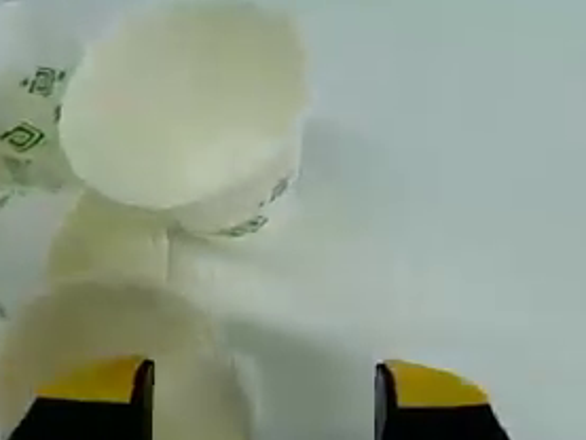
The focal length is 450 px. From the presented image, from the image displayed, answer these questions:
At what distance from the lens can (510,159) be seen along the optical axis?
187mm

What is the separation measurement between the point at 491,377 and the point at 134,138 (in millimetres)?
160

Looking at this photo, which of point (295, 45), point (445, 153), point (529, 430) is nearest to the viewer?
point (295, 45)

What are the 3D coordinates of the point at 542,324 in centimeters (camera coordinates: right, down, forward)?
(10.5, 4.8, 16.5)

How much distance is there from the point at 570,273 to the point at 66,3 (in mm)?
338

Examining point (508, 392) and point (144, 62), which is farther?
point (508, 392)

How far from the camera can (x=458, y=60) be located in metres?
0.204

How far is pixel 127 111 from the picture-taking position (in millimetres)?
118

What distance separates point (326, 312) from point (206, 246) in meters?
0.058

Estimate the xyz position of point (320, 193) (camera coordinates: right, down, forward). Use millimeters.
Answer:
(12, -11, 192)

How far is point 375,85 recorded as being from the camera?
205 mm

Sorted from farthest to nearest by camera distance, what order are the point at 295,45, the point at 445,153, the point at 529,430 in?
the point at 445,153, the point at 529,430, the point at 295,45

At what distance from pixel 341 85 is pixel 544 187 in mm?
109

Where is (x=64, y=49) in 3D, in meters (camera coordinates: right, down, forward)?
(-0.096, -0.069, 0.158)

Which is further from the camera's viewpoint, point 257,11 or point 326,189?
point 326,189

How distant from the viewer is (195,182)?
111 millimetres

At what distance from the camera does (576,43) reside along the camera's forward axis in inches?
7.88

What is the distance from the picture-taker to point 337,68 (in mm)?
210

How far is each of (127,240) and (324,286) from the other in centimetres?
7.9

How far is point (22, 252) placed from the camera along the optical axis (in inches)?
4.87

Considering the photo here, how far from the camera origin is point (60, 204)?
0.132 metres

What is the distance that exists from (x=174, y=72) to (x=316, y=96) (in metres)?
0.098
